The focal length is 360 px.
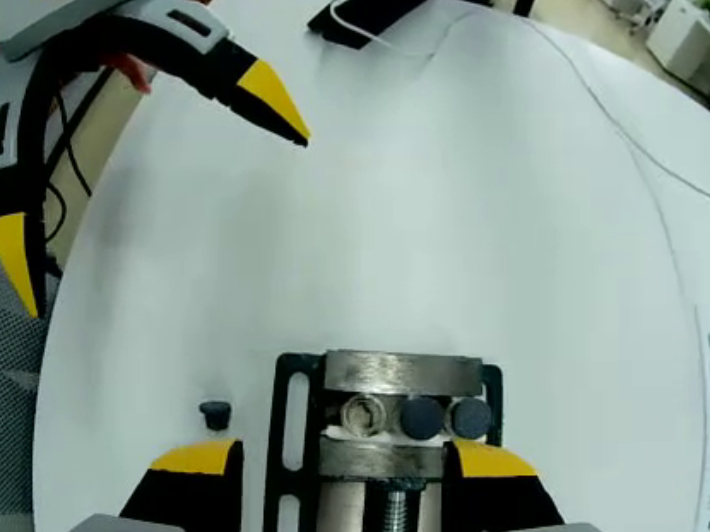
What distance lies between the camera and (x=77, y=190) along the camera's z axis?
1.068 meters

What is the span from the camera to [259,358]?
0.205 meters

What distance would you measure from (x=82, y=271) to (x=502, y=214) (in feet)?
1.055

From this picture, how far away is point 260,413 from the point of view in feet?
0.630

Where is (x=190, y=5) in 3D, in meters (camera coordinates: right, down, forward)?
(-0.081, -0.133, 0.135)

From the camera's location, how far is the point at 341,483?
0.156 meters

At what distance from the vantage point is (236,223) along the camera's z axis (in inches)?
9.45

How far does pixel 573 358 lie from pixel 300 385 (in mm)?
188

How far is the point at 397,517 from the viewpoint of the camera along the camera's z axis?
0.465 feet

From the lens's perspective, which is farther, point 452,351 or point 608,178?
point 608,178

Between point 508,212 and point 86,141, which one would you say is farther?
point 86,141

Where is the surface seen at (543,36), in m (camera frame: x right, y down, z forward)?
(0.279, -0.335, 0.401)

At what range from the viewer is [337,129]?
28.1 centimetres

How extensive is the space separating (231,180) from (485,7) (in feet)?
1.520

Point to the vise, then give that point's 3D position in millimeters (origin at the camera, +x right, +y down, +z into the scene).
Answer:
(301, 515), at (-28, 140, 167)

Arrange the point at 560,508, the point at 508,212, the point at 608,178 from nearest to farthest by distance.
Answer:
the point at 560,508 → the point at 508,212 → the point at 608,178

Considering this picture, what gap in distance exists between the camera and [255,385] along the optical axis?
0.198 metres

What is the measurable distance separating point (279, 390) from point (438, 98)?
0.282m
